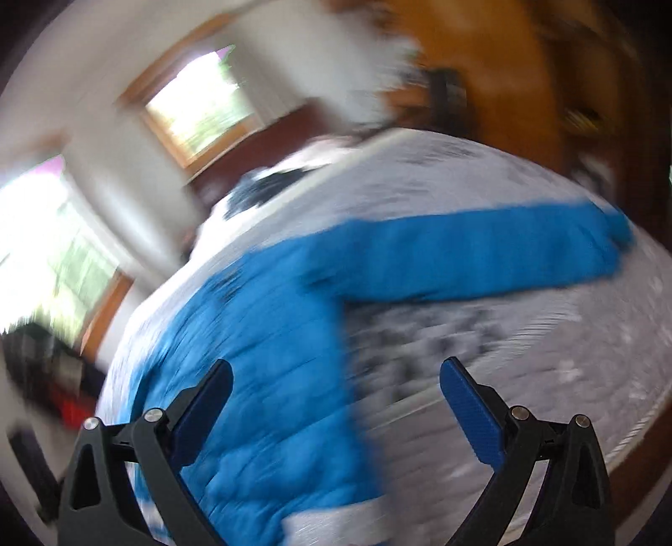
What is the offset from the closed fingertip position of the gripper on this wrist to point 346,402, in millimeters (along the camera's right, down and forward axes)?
(7, 63, 75)

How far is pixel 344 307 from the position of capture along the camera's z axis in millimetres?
325

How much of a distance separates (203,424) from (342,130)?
3.284 m

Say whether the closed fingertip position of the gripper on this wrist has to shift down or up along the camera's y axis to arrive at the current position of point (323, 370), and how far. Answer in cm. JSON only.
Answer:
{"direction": "down", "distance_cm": 4.2}

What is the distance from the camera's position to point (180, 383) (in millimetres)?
346

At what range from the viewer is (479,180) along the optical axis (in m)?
0.358

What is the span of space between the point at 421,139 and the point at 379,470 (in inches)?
28.31

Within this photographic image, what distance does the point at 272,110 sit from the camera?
2.357 m

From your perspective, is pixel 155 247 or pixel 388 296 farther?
pixel 155 247

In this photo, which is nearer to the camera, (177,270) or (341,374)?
(341,374)

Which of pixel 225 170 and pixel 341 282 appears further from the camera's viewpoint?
pixel 225 170

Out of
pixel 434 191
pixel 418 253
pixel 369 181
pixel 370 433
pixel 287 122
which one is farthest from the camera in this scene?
pixel 287 122

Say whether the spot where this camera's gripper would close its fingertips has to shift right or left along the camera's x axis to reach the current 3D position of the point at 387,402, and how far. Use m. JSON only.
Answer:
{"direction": "right", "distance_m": 0.047}

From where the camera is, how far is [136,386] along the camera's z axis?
1.308 feet

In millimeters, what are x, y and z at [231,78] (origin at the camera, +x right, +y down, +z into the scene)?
(-1177, -2318, 1991)

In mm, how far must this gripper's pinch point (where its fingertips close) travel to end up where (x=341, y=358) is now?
108

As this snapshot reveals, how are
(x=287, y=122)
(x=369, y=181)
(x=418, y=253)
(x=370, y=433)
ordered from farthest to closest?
(x=287, y=122), (x=369, y=181), (x=418, y=253), (x=370, y=433)

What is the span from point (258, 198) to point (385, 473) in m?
0.980

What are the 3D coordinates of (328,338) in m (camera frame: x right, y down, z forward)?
(-0.008, 0.053, 0.254)

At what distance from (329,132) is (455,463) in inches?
124.02

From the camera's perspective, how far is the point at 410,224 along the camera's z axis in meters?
0.306

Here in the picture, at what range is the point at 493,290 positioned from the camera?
0.226m

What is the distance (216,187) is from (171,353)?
297.2 cm

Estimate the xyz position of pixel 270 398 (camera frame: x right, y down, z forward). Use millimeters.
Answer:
(-69, 118, 243)

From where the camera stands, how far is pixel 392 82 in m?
2.262

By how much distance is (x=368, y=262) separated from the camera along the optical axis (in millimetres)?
306

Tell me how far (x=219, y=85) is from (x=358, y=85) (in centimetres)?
168.4
